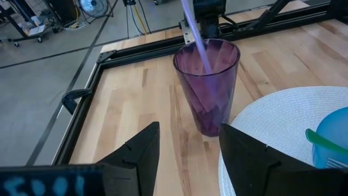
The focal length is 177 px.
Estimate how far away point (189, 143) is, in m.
0.327
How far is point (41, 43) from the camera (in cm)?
350.3
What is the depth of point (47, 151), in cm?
153.9
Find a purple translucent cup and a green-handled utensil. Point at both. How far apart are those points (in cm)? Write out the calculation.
Purple translucent cup: at (207, 82), depth ~ 21.5 cm
Green-handled utensil: at (320, 140), depth ~ 21.4 cm
Offset across the image ~ 15.7 cm
Depth offset = 21.5 - 21.4 = 0.1 cm
Straight-line distance = sqrt(offset across the image**2 + depth offset**2) = sqrt(15.7**2 + 0.1**2) = 15.7 cm
